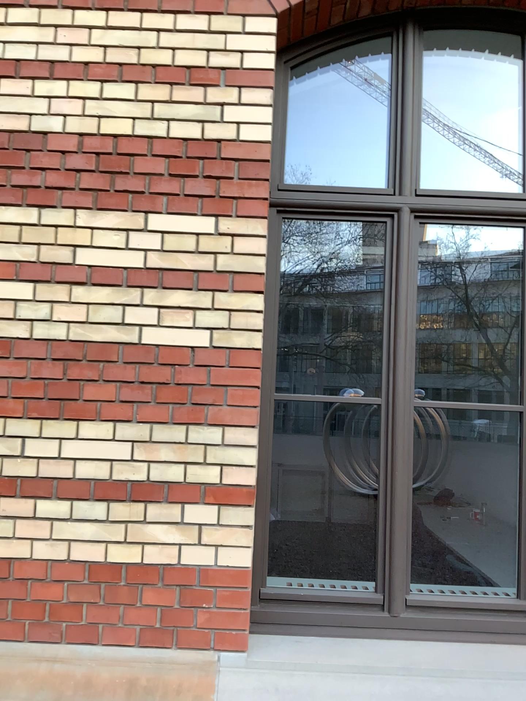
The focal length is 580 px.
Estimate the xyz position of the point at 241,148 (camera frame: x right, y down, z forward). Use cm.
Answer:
(-8, -73, 218)

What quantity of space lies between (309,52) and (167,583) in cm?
222

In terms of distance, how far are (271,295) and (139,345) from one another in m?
0.59

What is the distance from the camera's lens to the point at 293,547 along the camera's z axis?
9.10 feet

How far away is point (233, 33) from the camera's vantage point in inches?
87.7

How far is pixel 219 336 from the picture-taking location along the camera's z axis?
2.11 meters

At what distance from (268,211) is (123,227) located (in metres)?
0.59

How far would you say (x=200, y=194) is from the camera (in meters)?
2.16

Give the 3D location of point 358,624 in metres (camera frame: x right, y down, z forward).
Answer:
(0.36, 1.06, 2.19)

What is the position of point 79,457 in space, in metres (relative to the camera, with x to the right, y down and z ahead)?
(-0.65, 0.41, 2.08)

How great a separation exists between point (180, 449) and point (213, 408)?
0.19m

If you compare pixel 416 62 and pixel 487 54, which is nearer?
pixel 416 62

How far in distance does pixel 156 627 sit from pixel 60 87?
78.8 inches

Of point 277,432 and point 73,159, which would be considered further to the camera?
point 277,432

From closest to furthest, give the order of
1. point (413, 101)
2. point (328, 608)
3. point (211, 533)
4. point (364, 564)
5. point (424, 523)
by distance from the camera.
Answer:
point (211, 533)
point (328, 608)
point (413, 101)
point (364, 564)
point (424, 523)

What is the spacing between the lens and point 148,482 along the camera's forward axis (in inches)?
81.5

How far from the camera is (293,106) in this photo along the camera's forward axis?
328cm

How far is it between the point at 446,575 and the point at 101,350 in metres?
2.63

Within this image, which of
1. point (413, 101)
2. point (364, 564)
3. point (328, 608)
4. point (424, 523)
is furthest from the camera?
point (424, 523)

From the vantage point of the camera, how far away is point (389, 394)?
2.33 metres

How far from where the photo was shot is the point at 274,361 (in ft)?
7.85

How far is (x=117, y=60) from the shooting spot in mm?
2199

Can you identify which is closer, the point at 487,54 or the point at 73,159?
the point at 73,159
